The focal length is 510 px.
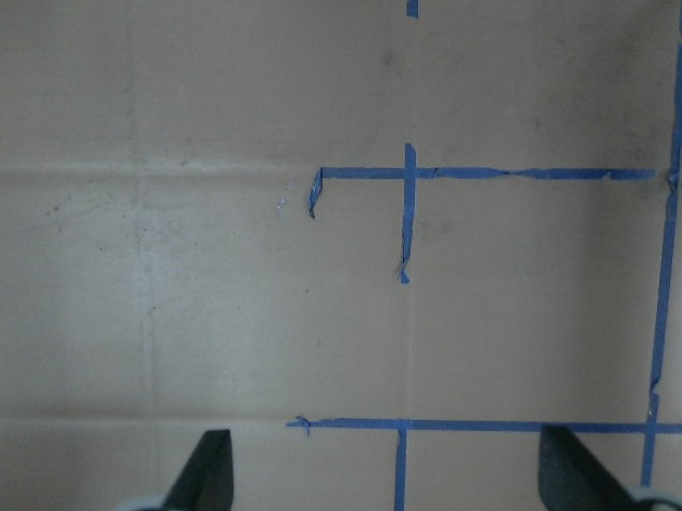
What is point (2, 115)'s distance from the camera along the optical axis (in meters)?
0.47

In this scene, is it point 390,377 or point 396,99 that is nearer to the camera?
point 396,99

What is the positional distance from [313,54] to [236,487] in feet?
1.40

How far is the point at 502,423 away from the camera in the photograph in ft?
1.61

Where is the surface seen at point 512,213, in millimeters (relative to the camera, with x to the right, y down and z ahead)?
(157, -39, 464)

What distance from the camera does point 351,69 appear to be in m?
0.45

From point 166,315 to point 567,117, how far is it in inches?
16.30

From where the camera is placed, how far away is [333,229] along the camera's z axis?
0.47 m

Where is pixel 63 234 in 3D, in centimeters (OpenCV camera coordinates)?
(-26.3, -2.0, 48.0)

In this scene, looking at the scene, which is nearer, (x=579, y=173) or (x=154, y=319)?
(x=579, y=173)

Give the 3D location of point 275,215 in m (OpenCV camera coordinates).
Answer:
(-0.061, -0.037, 0.471)

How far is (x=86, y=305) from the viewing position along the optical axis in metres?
0.49

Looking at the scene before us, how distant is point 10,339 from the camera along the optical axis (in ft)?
1.63

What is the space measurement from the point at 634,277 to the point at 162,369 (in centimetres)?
45.8

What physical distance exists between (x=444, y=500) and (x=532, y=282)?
9.24 inches

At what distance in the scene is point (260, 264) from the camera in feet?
1.57

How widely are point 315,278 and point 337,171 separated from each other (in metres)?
0.10

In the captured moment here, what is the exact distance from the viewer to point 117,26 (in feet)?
1.49

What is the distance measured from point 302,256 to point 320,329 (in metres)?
0.07

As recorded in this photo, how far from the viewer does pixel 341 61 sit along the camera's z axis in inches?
17.76
